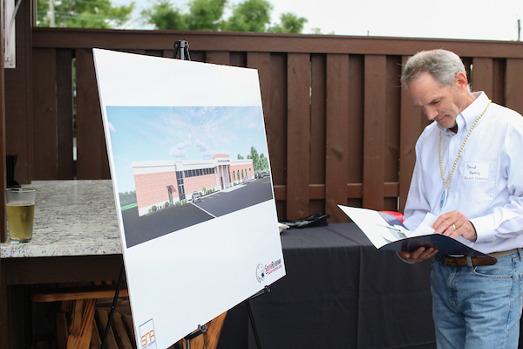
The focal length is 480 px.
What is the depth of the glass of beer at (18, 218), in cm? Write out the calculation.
Opposite edges: (20, 188), (20, 242)
Actual span ≈ 16.3 cm
Apparent span = 242 − 188 = 54 px
Distance = focal length × actual span / apparent span = 480 × 16.3 / 54 = 144.9 cm
